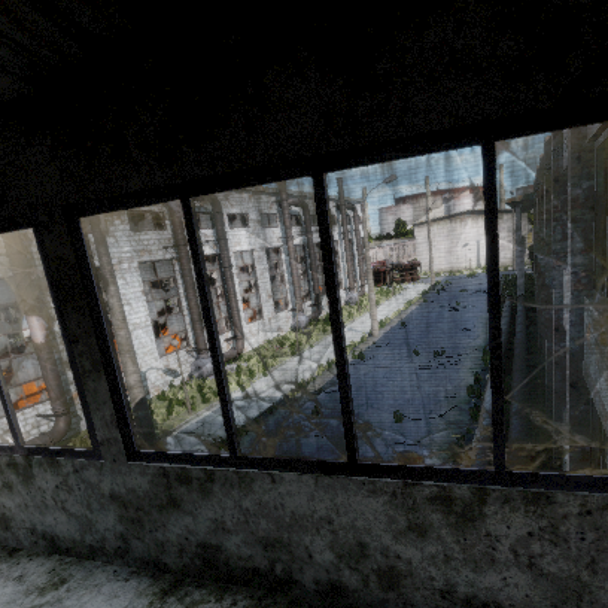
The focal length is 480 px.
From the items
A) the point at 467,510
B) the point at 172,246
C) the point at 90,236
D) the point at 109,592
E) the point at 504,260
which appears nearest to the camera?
the point at 467,510

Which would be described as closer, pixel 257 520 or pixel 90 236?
pixel 257 520

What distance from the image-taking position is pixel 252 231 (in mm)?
36262

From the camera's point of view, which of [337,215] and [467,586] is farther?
[337,215]

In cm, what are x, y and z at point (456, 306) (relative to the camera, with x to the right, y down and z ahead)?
(1356, 35, 4159)

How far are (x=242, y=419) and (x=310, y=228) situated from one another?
84.5 ft

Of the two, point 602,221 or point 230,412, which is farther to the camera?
point 602,221

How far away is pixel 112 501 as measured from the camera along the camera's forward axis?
10.1 feet

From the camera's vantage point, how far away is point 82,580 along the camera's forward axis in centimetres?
308

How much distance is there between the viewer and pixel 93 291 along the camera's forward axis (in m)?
2.84

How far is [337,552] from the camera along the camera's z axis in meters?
2.43

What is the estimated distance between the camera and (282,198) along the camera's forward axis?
1531 inches

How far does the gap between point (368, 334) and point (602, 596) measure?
3235cm

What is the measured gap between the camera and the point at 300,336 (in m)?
34.8

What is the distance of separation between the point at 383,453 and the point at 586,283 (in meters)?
9.14

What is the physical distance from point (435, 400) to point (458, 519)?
17555mm

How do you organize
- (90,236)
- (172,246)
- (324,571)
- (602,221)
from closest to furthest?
1. (324,571)
2. (602,221)
3. (90,236)
4. (172,246)

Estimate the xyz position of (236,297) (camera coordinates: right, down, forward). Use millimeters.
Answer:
(-4226, -237, 31176)

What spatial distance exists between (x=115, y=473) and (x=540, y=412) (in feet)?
51.6

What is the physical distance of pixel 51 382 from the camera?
19.0 metres

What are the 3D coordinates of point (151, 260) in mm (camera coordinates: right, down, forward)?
(-7992, -2128, 26498)

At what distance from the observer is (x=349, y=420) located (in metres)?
2.30

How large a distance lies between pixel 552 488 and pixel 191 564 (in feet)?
7.29
